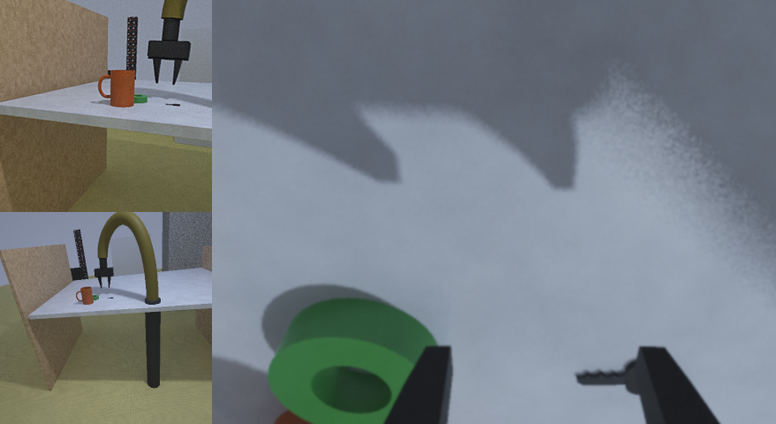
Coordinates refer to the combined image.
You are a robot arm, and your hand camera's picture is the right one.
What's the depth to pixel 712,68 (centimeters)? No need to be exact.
13 cm
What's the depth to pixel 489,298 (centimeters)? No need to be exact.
19 cm
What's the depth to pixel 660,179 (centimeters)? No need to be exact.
16 cm
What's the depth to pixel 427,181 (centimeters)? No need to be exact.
16 cm
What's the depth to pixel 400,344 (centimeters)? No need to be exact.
19 cm
